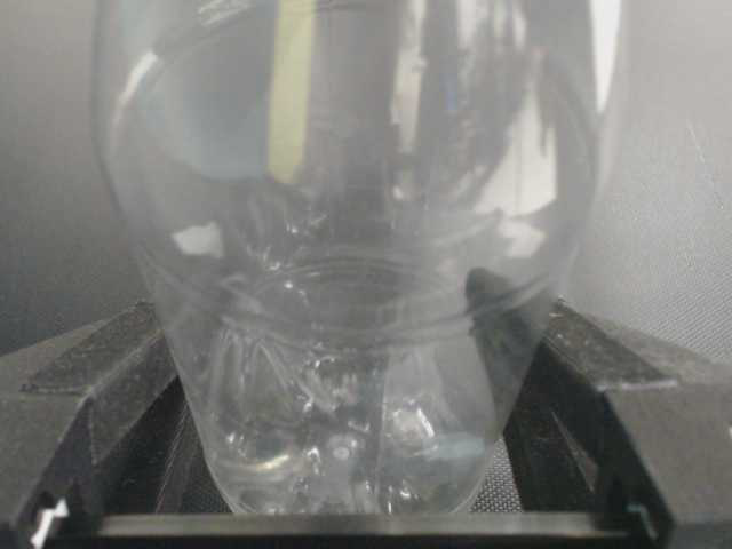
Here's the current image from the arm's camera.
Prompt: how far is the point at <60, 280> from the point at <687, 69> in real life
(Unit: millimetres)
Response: 198 mm

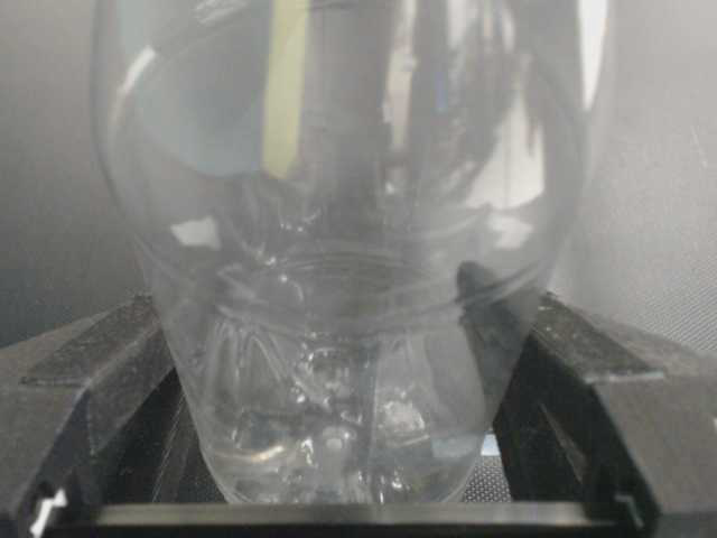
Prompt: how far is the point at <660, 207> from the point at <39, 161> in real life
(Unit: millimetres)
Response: 177 mm

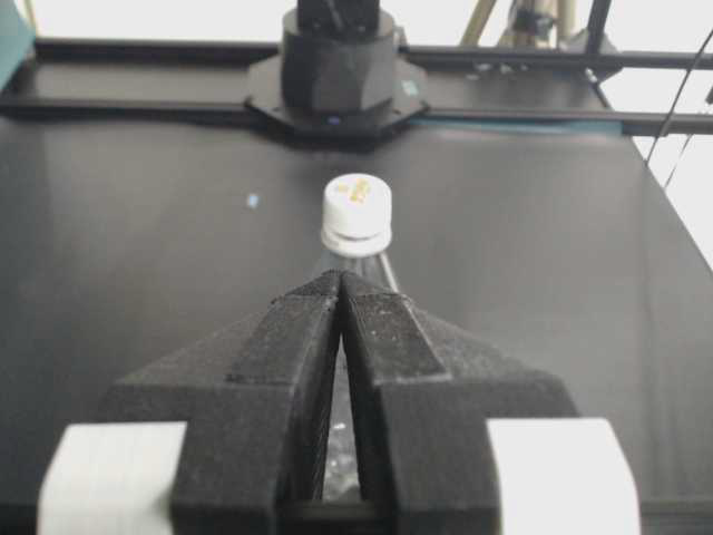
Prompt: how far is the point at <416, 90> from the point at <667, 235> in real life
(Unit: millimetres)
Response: 277 mm

